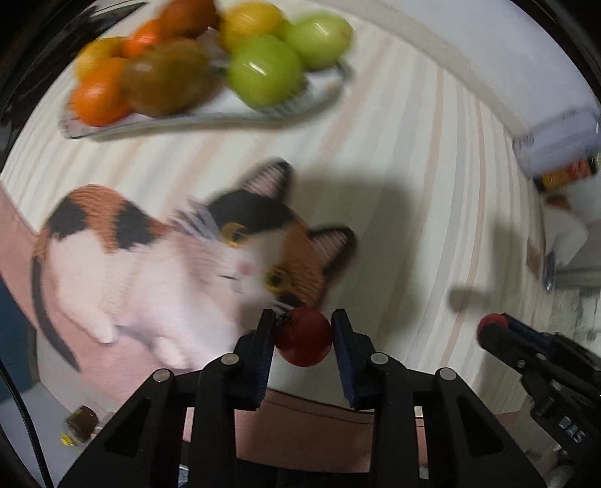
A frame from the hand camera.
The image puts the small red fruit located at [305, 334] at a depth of 0.108 m.
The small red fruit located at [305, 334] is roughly 0.030 m across.
